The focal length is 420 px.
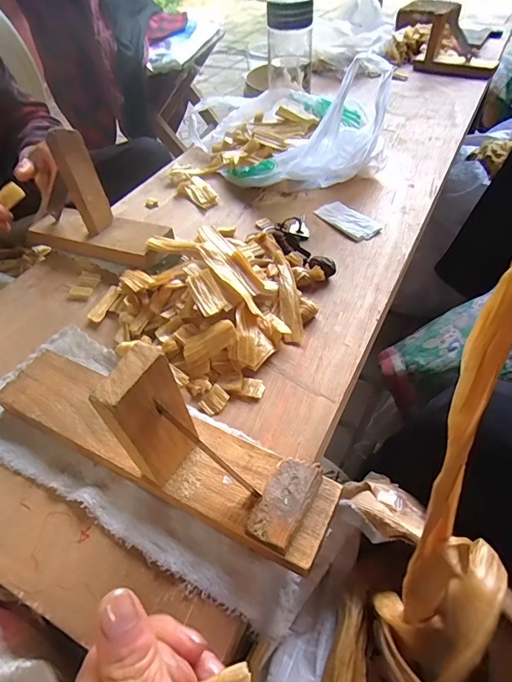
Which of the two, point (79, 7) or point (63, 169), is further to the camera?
point (79, 7)

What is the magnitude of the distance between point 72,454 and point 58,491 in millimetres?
30

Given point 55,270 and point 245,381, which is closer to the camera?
point 245,381

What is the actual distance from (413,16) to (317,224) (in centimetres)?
81.9

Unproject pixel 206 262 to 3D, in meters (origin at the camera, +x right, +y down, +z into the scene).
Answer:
(-0.047, -0.075, 0.403)

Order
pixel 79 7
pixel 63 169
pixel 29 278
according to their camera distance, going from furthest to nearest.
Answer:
1. pixel 79 7
2. pixel 29 278
3. pixel 63 169

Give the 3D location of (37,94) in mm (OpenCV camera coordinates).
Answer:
(-804, -911, 1567)

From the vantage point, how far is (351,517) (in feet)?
1.246

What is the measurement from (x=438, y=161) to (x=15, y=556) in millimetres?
689

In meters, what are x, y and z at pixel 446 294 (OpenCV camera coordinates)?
(0.475, -0.116, 1.056)

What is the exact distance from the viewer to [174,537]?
0.923 ft

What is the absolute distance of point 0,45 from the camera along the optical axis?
1.420 metres

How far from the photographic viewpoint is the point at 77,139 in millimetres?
426

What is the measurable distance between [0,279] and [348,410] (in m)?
0.698

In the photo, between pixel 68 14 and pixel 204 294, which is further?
pixel 68 14

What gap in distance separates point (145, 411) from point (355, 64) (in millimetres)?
409

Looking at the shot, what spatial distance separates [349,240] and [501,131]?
31.20 inches

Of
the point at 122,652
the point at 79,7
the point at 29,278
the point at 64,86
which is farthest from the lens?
the point at 64,86

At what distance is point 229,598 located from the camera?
25.7 centimetres

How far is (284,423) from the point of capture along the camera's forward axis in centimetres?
34.1

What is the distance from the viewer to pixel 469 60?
908mm

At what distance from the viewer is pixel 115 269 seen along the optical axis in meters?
0.487

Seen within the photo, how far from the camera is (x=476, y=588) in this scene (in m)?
0.271
